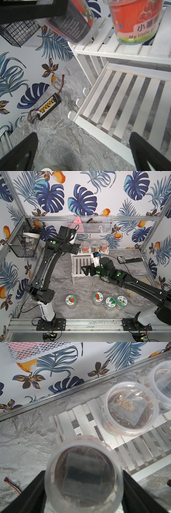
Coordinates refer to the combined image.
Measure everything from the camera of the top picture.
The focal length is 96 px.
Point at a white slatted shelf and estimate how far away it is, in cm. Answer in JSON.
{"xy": [137, 103], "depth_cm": 24.5}
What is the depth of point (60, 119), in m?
0.45
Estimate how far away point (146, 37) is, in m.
0.12
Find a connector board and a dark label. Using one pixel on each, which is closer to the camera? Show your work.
Connector board: at (48, 106), depth ~ 50.2 cm
Dark label: at (70, 25), depth ~ 12.9 cm
Compare the depths: 12.9 < 50.2
Closer to the camera: dark label
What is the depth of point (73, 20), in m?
0.13
